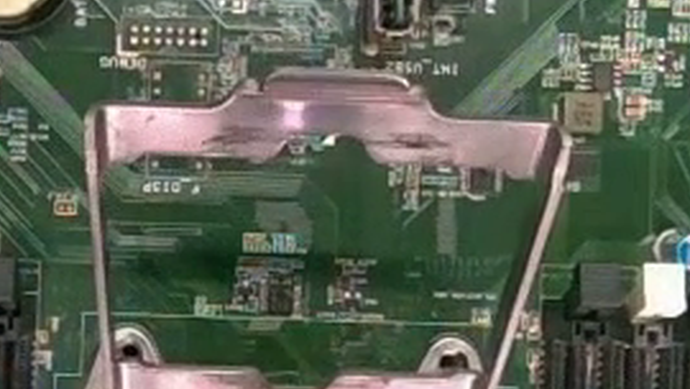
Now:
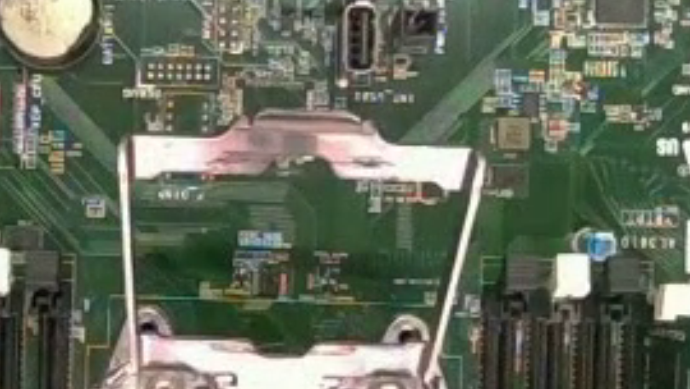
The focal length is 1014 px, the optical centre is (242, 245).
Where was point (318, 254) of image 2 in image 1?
[340, 262]
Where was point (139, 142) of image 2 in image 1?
[113, 112]
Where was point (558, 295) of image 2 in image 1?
[644, 314]
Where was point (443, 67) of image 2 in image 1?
[495, 31]
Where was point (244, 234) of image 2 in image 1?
[248, 236]
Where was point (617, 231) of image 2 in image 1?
out of view
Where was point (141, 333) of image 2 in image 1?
[121, 360]
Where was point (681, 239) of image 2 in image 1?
out of view
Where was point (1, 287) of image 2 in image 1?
out of view
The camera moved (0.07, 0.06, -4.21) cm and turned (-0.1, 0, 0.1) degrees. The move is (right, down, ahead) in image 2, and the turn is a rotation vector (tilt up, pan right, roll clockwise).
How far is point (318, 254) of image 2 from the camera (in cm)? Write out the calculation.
Same point in image 1: (340, 262)
Lens distortion: small
With the camera's turn undone = (340, 262) rotated by (0.1, 0, -0.1) degrees = (340, 260)
Shift in x = 340 - 318 = 22 px
Pixels from centre = 340 - 242 = 98 px
Depth = (focal length * move right - pixels from centre * move ahead) / shift = (1014 * 0.07 - 98 * (-4.21)) / 22 = (70.98 - (-412.58)) / 22 = 483.56 / 22 = 22.0 cm
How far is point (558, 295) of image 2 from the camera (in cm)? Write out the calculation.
Same point in image 1: (644, 314)
Lens distortion: small
With the camera's turn undone = (644, 314) rotated by (0.1, 0, -0.1) degrees = (644, 312)
Shift in x = 644 - 558 = 86 px
Pixels from centre = 644 - 242 = 402 px
Depth = (focal length * move right - pixels from centre * move ahead) / shift = (1014 * 0.07 - 402 * (-4.21)) / 86 = (70.98 - (-1692.42)) / 86 = 1763.4 / 86 = 20.5 cm
